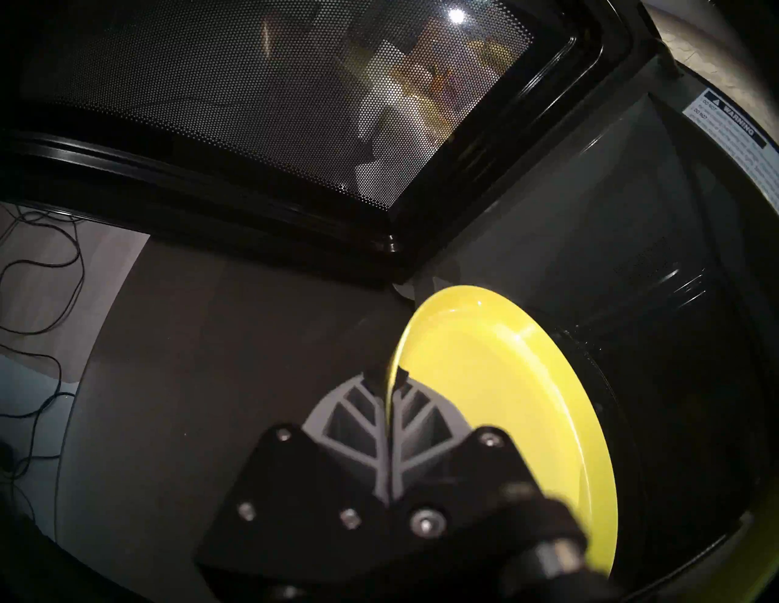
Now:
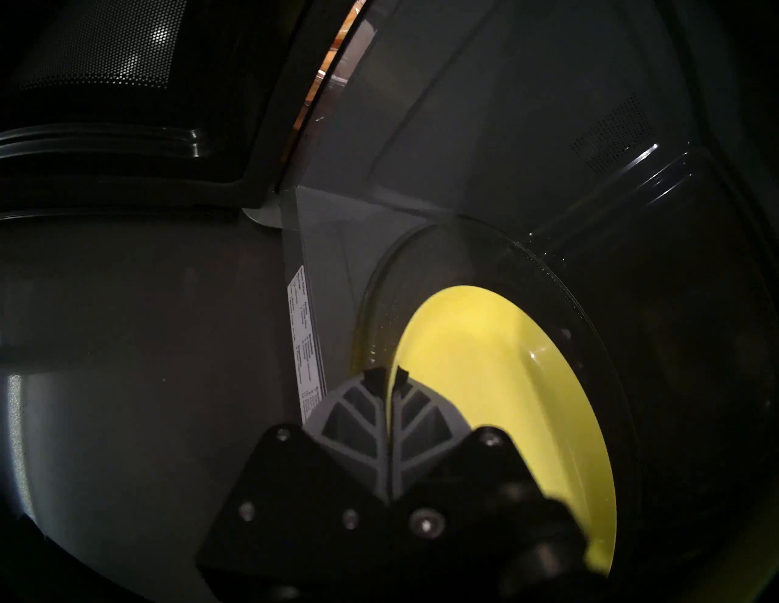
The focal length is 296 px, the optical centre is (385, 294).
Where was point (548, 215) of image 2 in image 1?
[592, 313]
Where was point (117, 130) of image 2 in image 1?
[348, 225]
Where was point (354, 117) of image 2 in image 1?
[484, 243]
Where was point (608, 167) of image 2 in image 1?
[641, 283]
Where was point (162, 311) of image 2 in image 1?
[345, 342]
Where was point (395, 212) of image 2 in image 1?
hidden
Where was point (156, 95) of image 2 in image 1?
[378, 211]
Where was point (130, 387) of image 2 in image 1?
[327, 388]
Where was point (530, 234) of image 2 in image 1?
[576, 325]
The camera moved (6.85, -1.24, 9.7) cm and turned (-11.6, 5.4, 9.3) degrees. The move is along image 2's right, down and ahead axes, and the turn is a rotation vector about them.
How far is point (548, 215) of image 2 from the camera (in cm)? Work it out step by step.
Same point in image 1: (592, 313)
Lens distortion: too large to triangulate
Depth: about 30.6 cm
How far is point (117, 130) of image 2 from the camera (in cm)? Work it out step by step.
Same point in image 1: (348, 225)
Lens distortion: too large to triangulate
Depth: about 11.6 cm
